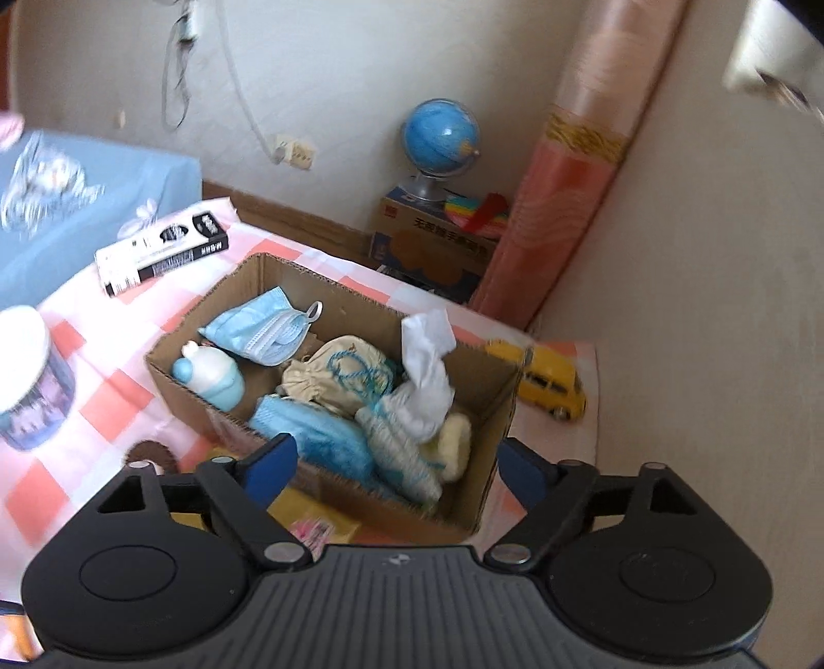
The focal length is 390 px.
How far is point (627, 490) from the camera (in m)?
0.079
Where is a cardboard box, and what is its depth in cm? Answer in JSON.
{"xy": [484, 382], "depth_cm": 28.6}
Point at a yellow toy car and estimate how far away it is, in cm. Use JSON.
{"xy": [550, 384], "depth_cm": 32.1}
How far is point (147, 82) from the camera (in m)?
1.070
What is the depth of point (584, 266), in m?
0.614
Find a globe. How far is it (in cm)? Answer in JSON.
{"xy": [442, 133], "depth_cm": 81.3}
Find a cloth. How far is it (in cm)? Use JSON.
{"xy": [104, 335], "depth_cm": 28.2}
